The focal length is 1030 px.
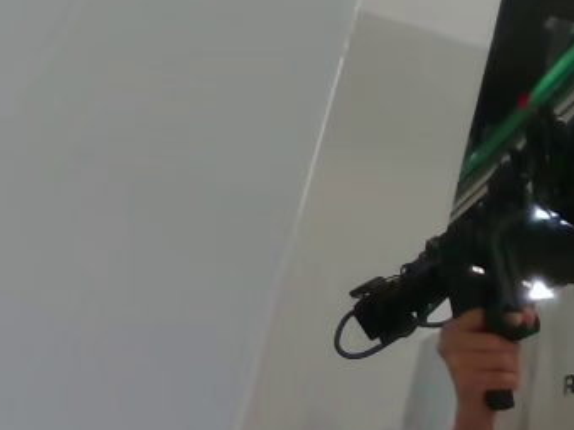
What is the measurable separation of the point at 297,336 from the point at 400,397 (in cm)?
21.7

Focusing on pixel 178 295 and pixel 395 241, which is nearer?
pixel 178 295

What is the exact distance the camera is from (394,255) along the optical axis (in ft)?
6.530

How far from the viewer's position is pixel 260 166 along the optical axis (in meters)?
0.911

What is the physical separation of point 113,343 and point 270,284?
14.2 centimetres

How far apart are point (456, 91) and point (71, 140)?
4.280 feet

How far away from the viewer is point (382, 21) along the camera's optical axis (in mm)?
2123

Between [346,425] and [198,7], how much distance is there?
3.806ft

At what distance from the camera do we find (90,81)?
2.988 ft

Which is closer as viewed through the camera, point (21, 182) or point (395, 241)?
point (21, 182)

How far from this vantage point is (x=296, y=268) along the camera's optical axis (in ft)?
6.553

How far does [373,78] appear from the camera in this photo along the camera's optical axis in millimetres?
2085

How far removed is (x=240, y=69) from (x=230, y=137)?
0.216 feet

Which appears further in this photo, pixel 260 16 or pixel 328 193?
pixel 328 193

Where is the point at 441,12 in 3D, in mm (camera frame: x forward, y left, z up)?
(2134, -317, 418)

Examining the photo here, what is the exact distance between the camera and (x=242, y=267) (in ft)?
2.916

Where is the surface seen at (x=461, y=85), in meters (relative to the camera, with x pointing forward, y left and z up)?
(2.081, -0.348, 0.261)

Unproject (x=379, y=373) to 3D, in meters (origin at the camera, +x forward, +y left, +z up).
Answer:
(1.957, -0.169, -0.295)

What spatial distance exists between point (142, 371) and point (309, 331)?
112.3cm

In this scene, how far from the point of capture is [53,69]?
2.985 ft

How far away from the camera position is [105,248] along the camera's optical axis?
0.878 m
